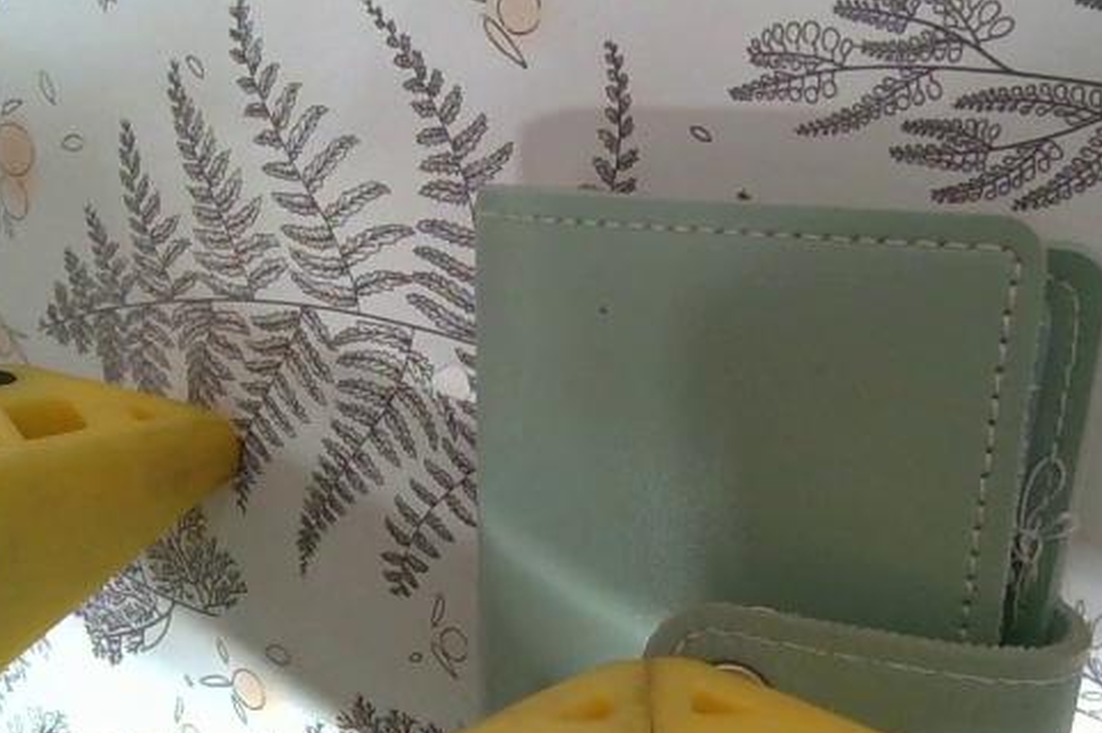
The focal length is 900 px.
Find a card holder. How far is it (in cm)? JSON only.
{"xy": [782, 429], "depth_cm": 10.2}
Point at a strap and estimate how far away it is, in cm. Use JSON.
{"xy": [915, 688], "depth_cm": 9.0}
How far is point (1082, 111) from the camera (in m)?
0.100
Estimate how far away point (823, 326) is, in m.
0.099
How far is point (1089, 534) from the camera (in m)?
0.108
